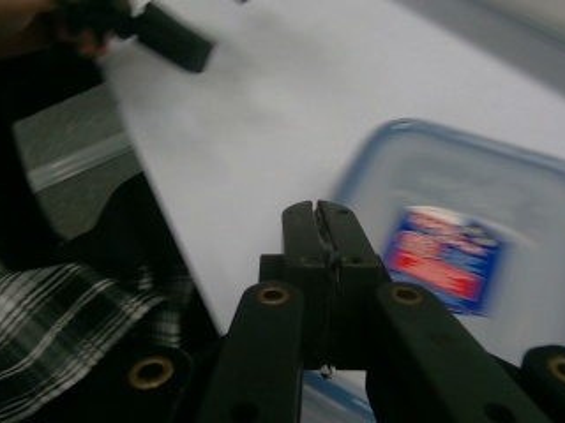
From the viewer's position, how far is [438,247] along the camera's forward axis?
0.641ft

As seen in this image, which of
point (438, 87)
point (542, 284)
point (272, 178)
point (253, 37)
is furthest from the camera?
point (253, 37)

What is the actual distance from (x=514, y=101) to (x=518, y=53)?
0.056 metres

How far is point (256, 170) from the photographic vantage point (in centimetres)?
23.9

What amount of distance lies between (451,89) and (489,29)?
8.4 centimetres

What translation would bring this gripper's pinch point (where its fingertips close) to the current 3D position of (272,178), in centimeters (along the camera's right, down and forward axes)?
(-1.5, -2.6, 12.1)

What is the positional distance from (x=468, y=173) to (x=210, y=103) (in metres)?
0.180

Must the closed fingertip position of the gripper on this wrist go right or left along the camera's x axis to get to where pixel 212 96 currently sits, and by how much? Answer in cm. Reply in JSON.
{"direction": "left", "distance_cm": 6.1}

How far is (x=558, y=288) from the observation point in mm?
177

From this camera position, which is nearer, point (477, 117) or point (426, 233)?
point (426, 233)

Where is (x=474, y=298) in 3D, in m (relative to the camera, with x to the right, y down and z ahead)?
(0.089, 0.041, 0.178)

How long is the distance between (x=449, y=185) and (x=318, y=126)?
0.091 meters

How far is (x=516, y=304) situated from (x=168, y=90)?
0.265 m

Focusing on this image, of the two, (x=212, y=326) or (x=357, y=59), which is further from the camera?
(x=357, y=59)

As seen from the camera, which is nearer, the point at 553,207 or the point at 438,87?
the point at 553,207

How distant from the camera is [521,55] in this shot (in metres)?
0.280

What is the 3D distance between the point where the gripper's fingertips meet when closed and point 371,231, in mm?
100

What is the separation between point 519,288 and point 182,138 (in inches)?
8.47

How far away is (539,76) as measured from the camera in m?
0.265

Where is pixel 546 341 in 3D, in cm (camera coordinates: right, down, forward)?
(11.4, 5.6, 16.4)

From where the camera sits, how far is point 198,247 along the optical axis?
0.209 m

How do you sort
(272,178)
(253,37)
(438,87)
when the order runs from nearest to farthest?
(272,178) → (438,87) → (253,37)

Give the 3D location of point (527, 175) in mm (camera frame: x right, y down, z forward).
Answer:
(138, -21, 216)

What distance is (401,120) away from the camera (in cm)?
25.2

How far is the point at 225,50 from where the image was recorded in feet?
1.055

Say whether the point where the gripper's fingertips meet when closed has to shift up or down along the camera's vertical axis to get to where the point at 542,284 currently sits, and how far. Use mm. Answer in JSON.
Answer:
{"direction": "down", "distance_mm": 28}

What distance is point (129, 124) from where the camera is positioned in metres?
0.275
